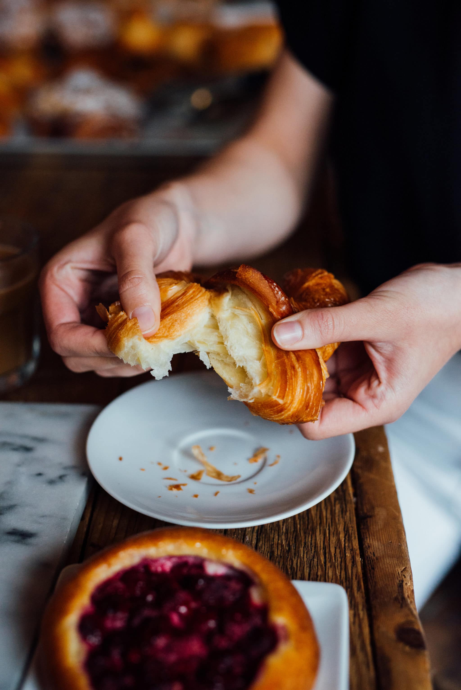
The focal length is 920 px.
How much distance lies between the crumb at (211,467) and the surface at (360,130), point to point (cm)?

36.1 centimetres.

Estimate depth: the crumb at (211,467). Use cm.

52.6 centimetres.

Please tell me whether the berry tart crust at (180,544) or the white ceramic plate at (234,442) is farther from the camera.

The white ceramic plate.

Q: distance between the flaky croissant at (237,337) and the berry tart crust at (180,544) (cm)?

13.0 centimetres.

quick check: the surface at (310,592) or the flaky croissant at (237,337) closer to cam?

The surface at (310,592).

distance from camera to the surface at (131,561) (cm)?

42.3 centimetres.

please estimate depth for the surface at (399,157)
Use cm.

74.0 centimetres.

